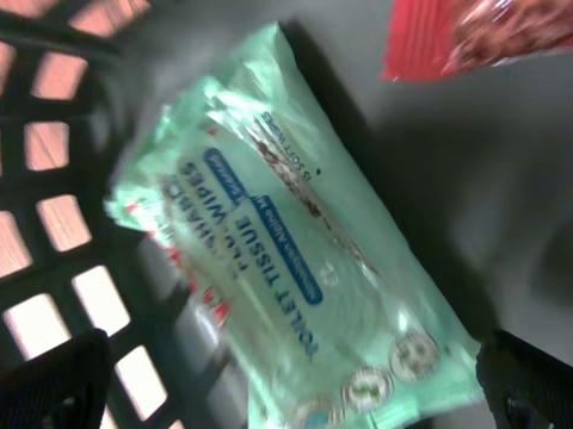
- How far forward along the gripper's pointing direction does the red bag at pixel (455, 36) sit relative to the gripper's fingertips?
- 2.2 cm.
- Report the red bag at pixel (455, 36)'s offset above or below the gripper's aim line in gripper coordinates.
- 7.0 cm up.
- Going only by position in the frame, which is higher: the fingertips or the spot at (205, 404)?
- The fingertips.
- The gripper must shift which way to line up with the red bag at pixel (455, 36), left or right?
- Right.
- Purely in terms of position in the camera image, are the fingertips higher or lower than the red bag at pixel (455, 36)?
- Lower.
